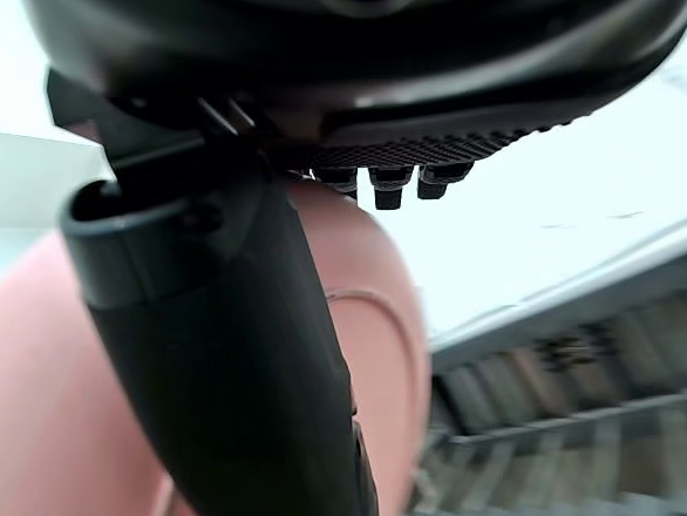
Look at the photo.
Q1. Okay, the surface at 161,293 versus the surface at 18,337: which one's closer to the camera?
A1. the surface at 161,293

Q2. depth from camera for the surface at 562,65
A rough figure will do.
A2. 4 centimetres

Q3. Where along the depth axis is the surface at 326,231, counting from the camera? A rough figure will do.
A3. 11 centimetres

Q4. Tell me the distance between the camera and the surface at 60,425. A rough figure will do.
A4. 6 centimetres

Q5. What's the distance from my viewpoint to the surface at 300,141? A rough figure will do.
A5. 6 centimetres

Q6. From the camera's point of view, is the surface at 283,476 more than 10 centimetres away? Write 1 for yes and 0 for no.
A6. 0

